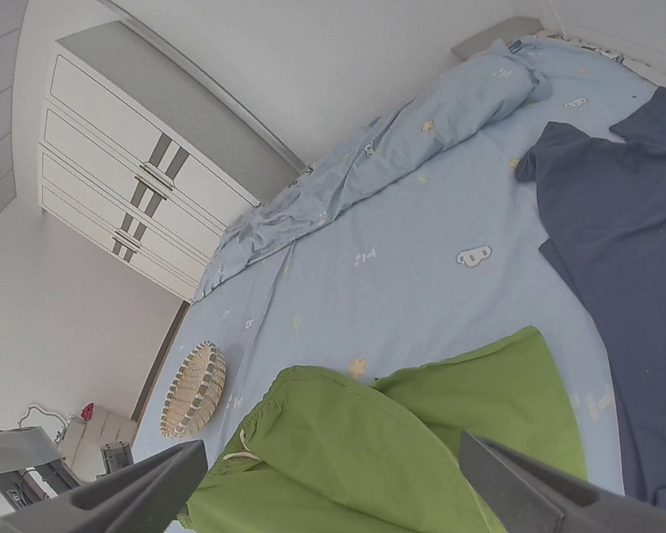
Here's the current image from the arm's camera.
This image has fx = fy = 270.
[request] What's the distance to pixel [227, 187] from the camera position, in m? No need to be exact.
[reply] Approx. 1.44 m.
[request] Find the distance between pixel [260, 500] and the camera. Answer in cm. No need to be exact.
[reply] Approx. 25 cm.
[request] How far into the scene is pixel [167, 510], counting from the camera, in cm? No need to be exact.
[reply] Approx. 5 cm.
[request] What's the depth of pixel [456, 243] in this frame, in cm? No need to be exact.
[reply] Approx. 41 cm.
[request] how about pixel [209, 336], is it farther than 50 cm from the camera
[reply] Yes.
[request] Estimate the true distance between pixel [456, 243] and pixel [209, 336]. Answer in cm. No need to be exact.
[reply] Approx. 86 cm.
